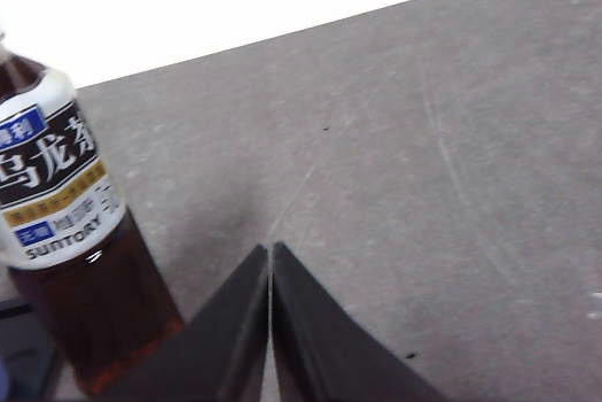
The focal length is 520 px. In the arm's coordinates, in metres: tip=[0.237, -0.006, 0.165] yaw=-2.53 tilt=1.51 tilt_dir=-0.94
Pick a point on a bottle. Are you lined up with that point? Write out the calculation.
Bottle: pixel (7, 134)
Spot straight below the gripper: below the image
Error right in the image ≈ -0.098 m
Error up in the image ≈ 0.083 m
Image right, in the arm's axes = (cos(yaw), sin(yaw)) = (cos(-2.53), sin(-2.53)) = (-0.819, -0.574)
Image up, in the arm's axes = (-sin(yaw), cos(yaw)) = (0.574, -0.819)
Move = error right · image right + error up · image up = -0.098 · (-0.819, -0.574) + 0.083 · (0.574, -0.819) = (0.128, -0.012) m
Goal = tip + move = (0.237, -0.006) + (0.128, -0.012) = (0.365, -0.018) m
Distance to move = √(0.128² + (-0.012)²) = 0.129 m
Lined up (within 0.02 m)? 0.129 ≥ 0.02, so no
